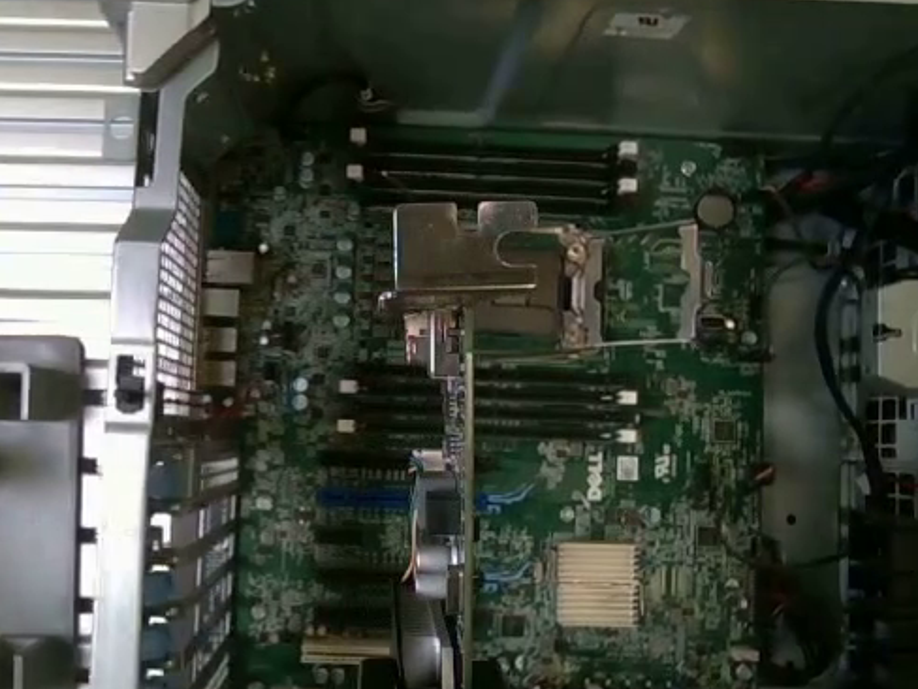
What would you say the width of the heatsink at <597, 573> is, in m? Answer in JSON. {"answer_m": 0.045}
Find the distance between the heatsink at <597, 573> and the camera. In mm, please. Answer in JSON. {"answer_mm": 397}
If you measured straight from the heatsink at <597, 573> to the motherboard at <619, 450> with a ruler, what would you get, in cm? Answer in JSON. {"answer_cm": 6.8}
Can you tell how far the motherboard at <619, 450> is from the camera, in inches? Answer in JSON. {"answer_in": 16.0}
